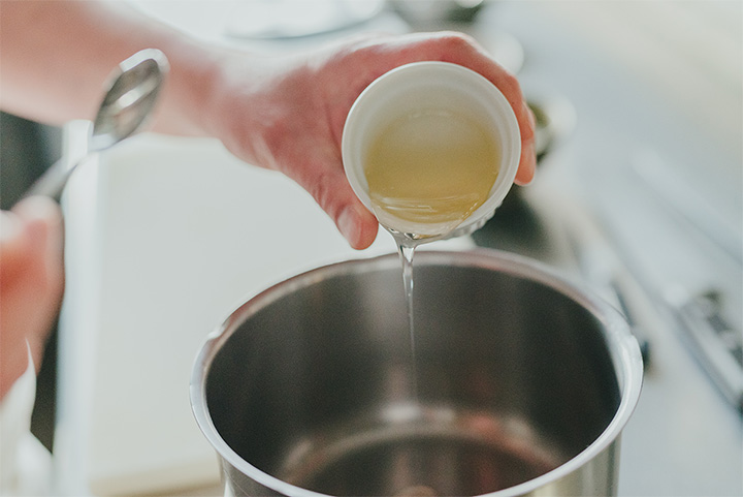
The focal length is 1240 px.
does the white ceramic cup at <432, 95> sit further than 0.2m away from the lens Yep.
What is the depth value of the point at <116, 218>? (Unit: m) 0.741m.
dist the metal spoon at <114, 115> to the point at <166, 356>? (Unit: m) 0.125m.
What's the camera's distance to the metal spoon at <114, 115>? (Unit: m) 0.587m.
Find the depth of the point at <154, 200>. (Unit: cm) 76.1cm.
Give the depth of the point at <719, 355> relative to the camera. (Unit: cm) 55.1cm.
